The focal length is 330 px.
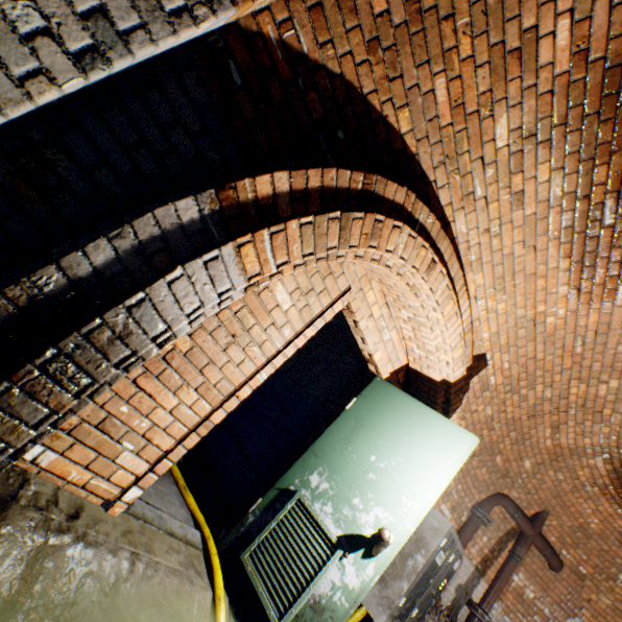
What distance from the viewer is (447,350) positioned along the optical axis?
2.99 meters

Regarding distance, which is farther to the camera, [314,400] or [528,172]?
[314,400]

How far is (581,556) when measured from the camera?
5.67 metres

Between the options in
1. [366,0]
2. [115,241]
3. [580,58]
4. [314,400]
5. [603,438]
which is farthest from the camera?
[603,438]

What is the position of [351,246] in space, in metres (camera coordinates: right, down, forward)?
(0.23, -0.37, 1.90)

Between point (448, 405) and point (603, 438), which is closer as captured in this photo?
point (448, 405)

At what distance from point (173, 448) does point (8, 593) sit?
0.92 metres

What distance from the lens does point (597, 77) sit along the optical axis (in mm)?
2047

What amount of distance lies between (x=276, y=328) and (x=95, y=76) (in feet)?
5.33

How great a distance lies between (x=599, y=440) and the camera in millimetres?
4584

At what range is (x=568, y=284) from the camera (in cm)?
307

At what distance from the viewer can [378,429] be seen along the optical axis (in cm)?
295

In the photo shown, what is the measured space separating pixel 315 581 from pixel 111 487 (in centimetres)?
148

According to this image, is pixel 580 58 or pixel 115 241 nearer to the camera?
pixel 115 241

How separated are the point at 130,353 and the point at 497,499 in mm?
6093

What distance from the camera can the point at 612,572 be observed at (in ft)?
18.2

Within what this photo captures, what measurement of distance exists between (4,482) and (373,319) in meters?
2.53

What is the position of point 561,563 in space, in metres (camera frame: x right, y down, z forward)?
(4.22, 4.23, 5.59)

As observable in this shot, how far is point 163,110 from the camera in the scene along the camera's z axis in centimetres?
147

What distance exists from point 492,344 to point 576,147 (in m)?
1.97

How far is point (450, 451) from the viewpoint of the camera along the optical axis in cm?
257

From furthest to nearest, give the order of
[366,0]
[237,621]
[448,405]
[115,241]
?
[448,405], [237,621], [366,0], [115,241]

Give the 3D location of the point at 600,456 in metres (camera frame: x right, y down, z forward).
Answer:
(4.18, 2.10, 4.77)
